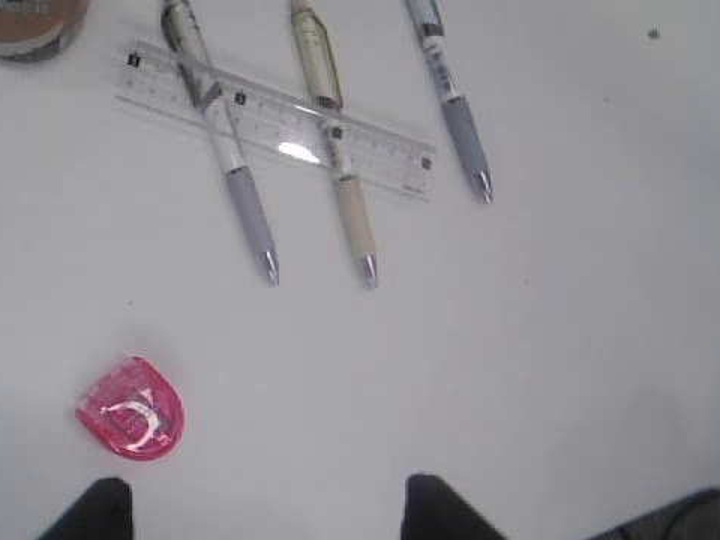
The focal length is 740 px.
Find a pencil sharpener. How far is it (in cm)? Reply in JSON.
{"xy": [132, 411], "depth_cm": 30.6}
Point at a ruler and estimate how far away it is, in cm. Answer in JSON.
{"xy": [282, 123], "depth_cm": 35.2}
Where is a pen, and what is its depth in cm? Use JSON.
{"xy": [180, 26], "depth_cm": 33.6}
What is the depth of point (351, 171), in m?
0.357
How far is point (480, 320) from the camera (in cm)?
38.5
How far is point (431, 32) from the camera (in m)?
0.381
